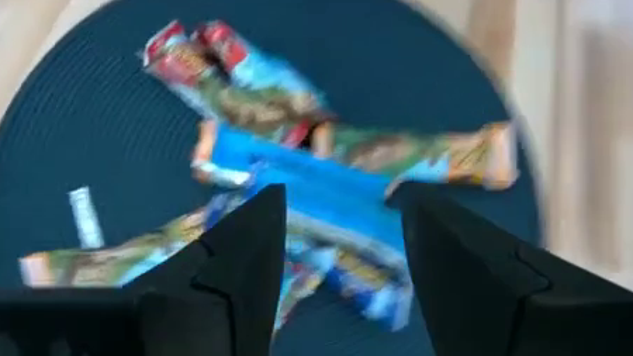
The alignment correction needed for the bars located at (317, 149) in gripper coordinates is 0.003 m to the left and 0.065 m down.
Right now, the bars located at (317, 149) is 0.199 m from the gripper tips.
